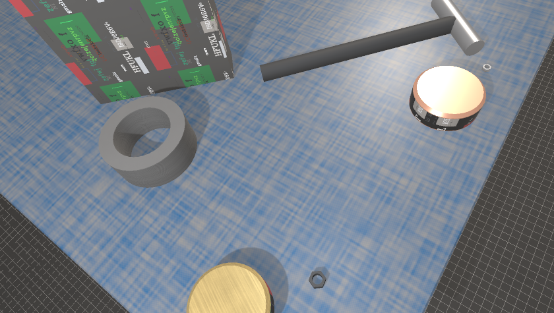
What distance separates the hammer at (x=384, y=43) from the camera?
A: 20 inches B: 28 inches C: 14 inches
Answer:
A
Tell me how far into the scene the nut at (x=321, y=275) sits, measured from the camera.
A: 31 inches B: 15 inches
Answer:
B
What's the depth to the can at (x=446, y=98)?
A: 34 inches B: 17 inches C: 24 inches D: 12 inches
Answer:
B
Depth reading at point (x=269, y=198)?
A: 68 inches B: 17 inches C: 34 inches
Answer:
B
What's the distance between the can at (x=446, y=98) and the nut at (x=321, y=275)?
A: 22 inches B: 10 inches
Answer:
B
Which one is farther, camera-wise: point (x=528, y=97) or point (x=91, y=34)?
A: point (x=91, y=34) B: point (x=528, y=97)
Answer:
B
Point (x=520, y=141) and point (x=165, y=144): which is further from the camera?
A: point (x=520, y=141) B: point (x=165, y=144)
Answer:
A
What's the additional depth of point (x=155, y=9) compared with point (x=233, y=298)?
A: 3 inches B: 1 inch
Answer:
A
